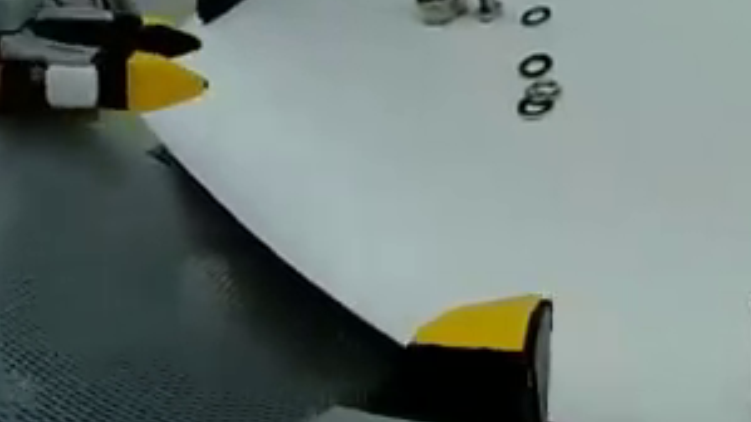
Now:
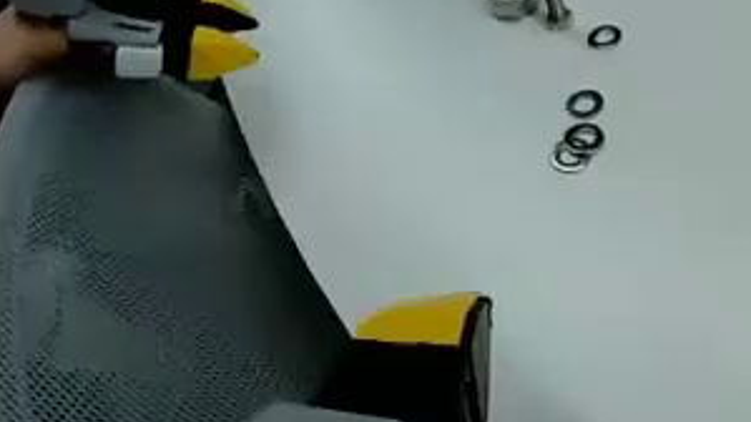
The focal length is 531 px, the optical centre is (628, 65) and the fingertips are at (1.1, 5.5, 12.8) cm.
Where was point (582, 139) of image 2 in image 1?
[541, 92]
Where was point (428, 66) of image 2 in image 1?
[374, 73]
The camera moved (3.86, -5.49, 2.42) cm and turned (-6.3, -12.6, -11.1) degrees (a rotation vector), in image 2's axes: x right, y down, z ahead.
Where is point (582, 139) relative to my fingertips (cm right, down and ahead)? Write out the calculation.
Same point in image 1: (541, 92)
Lens distortion: small
With the camera's turn undone = (541, 92) rotated by (6.3, 12.6, 11.1) degrees = (660, 28)
Disparity in y = 28 − 139 = -111 px
Pixels from centre = 28 − 65 = -37 px
Depth = (focal length × move down − pixels from centre × move ahead) / disparity = (531 × (-5.49) − (-37) × 2.42) / (-111) = (-2915.19 − (-89.54)) / (-111) = -2825.65 / (-111) = 25.5 cm
Right of the camera = (x − centre x) × depth / focal length = (582 − 628) × 25.5 / 531 = -2.2 cm
Down from the camera = (y − centre y) × depth / focal length = (139 − 65) × 25.5 / 531 = 3.6 cm
From the fingertips = (right, down, depth) − fingertips = (-2.2, 3.6, 25.5) − (1.1, 5.5, 12.8) = (-3.3, -1.9, 12.7) cm
Is that point where the fingertips would close? no
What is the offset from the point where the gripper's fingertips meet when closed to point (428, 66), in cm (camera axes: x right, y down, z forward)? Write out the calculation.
Same point in image 1: (374, 73)
Lens distortion: too large to triangulate
Depth ≈ 31.0 cm
Right of the camera ≈ -12.3 cm
Down from the camera ≈ 0.0 cm
From the fingertips = (right, down, depth) − fingertips = (-12.3, 0.0, 31.0) − (1.1, 5.5, 12.8) = (-13.4, -5.5, 18.2) cm
Is that point where the fingertips would close? no
